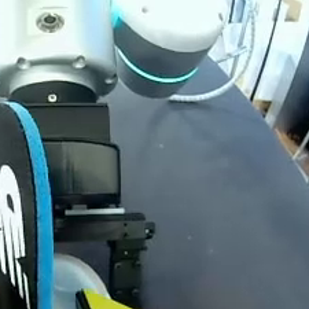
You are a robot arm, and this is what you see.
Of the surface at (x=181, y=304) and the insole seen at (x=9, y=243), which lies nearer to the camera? The insole seen at (x=9, y=243)
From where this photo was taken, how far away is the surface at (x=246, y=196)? 37.5 cm
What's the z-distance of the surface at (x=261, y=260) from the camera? 31.0 cm
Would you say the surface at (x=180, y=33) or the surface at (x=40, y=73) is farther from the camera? The surface at (x=180, y=33)
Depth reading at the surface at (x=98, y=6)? 18.5 cm
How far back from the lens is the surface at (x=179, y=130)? 44.0 cm
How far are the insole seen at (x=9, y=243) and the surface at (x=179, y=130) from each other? 36.3 cm
